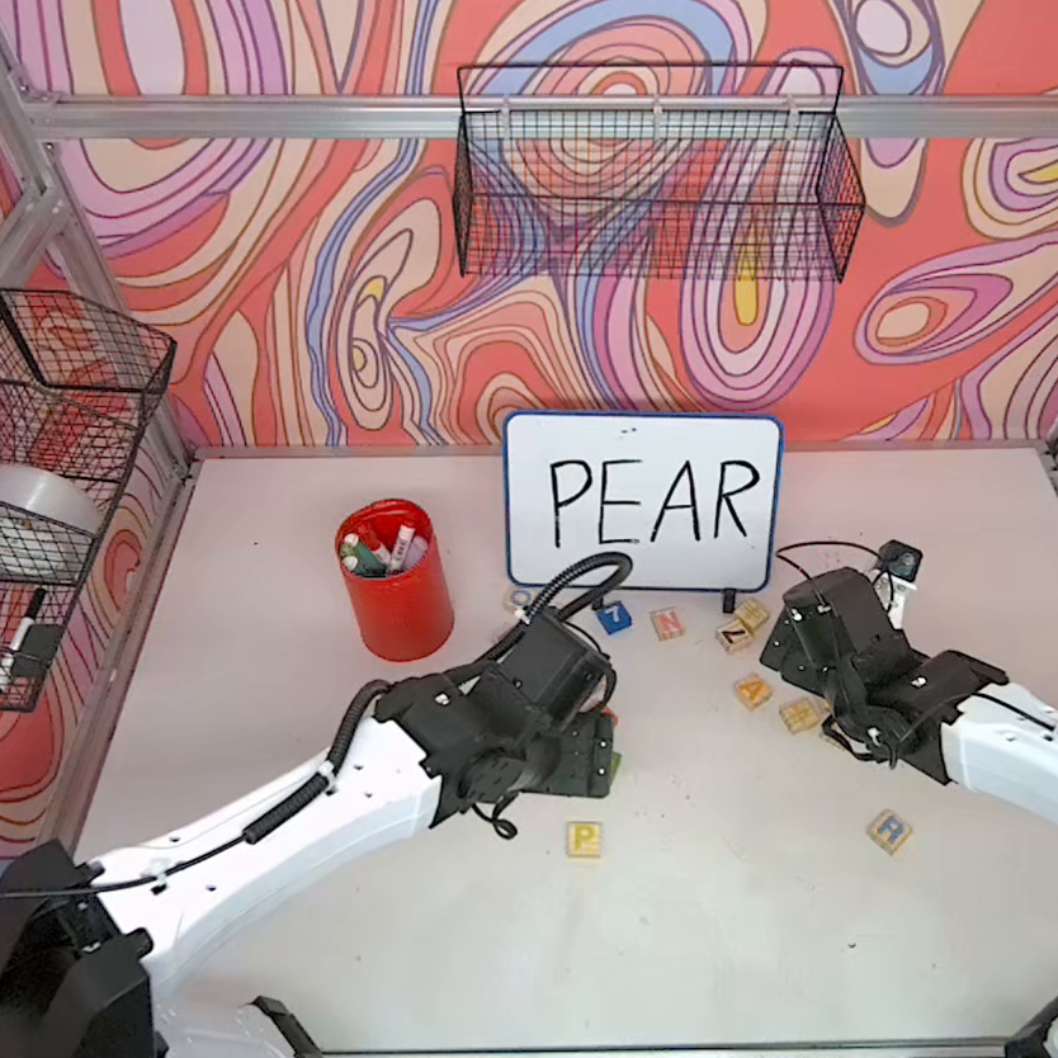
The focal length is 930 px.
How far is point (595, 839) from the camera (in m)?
0.887
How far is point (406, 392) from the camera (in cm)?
119.3
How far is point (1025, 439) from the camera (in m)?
1.271
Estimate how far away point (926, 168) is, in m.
0.983
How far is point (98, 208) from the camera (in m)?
0.991
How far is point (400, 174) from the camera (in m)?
0.981
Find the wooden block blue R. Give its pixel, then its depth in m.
(889, 830), 0.894 m
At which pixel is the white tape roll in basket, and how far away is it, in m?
(15, 519), 0.706 m
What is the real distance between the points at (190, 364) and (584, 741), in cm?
75.5
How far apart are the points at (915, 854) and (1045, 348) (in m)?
0.657
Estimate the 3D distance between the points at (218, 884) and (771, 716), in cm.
65.0
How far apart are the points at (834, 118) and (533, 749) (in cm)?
66.1
